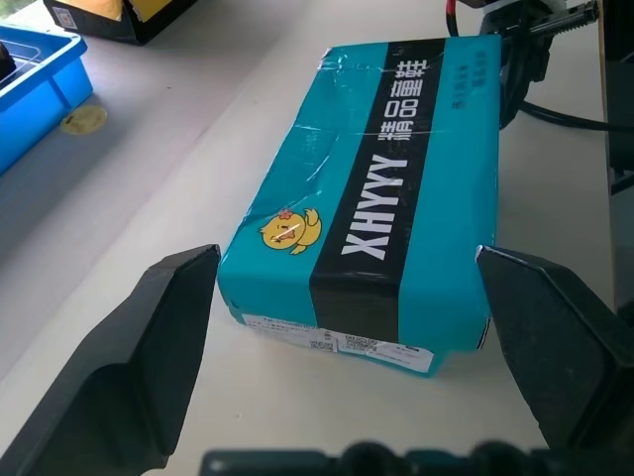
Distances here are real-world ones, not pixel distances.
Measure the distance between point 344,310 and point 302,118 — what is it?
0.124 meters

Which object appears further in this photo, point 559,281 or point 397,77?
point 397,77

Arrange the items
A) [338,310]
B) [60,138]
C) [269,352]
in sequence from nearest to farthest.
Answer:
[338,310]
[269,352]
[60,138]

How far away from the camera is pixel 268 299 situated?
18.8 centimetres

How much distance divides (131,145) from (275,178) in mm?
218

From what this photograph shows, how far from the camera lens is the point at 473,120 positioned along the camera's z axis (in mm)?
208

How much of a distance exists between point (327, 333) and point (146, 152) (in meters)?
0.255

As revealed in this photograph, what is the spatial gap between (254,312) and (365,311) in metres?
0.060

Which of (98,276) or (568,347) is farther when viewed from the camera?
(98,276)

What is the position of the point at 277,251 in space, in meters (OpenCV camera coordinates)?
(-0.018, 0.005, 0.183)

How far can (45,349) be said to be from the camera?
9.87 inches

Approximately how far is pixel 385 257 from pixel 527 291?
0.296 feet

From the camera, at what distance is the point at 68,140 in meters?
0.365

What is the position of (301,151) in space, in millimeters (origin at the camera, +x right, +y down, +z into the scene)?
(-8, -51, 221)

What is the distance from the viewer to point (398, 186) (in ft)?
0.626

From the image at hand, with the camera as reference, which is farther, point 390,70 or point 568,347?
point 390,70

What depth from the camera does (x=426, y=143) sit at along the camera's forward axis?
20.5 centimetres

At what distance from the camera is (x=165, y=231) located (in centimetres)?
30.3

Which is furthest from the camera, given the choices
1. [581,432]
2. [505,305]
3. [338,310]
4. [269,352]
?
[269,352]

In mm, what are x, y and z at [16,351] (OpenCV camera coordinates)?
(-194, 72, 250)

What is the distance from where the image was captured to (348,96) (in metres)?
0.243

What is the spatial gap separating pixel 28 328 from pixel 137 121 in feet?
0.700

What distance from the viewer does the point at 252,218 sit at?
19.8 centimetres
